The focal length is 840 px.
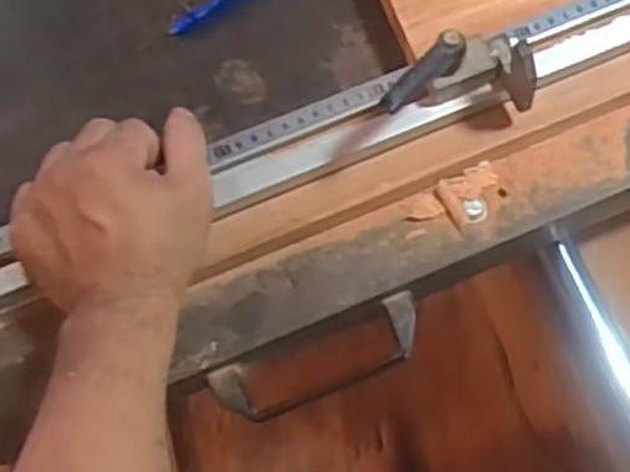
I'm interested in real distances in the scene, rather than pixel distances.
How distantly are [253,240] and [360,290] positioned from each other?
0.240ft

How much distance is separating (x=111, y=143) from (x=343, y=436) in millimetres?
947

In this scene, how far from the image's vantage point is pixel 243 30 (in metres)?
0.60

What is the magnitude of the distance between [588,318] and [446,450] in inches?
30.01

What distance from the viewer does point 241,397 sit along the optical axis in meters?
0.55

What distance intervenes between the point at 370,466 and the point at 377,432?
0.05 meters

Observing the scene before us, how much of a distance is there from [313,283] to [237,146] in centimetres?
9.7

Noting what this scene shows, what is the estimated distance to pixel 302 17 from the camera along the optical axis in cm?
59.7

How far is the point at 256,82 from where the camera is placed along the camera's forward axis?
23.08 inches

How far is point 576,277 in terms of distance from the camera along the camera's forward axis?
60.3 centimetres

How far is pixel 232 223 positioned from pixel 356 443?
894 mm

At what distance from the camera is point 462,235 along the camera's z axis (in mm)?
528

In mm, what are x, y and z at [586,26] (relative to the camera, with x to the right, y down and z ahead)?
(174, -135, 523)

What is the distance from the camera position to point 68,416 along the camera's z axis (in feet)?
1.37

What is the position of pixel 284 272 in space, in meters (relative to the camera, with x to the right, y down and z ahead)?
(-0.018, 0.023, 0.543)

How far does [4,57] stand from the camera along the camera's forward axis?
62.3 centimetres

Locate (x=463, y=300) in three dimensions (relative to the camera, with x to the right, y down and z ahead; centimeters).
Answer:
(24.5, 10.6, 136.5)

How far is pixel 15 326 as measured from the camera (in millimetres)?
553
